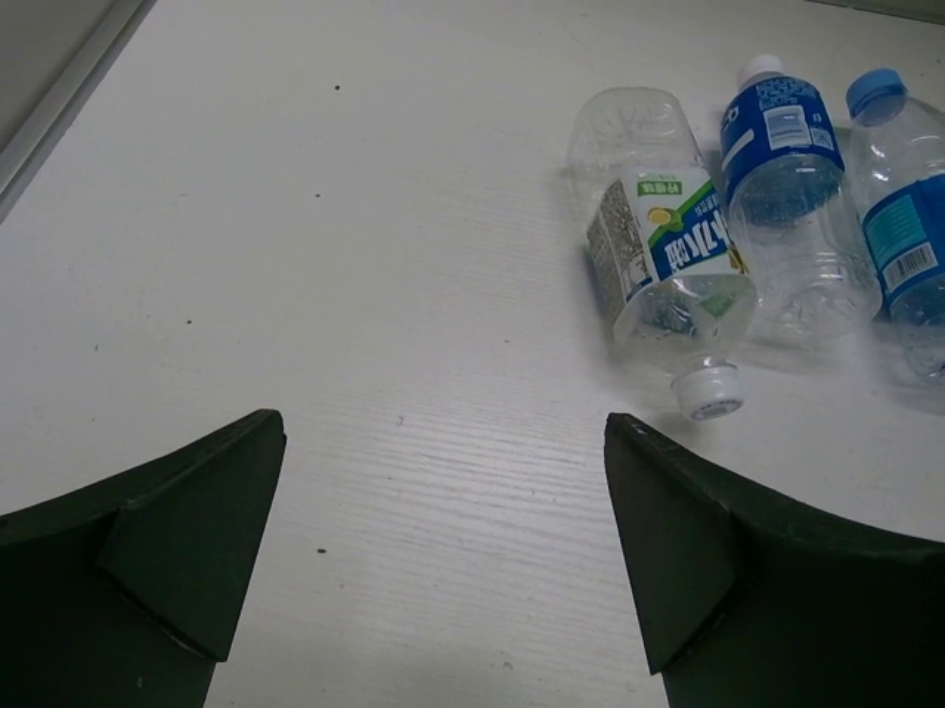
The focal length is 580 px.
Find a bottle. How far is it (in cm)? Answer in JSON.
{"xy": [677, 291], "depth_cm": 27.7}
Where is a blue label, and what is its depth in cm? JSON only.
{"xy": [775, 118], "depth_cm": 34.0}
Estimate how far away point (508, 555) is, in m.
0.272
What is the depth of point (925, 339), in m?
0.321
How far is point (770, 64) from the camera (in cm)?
38.6
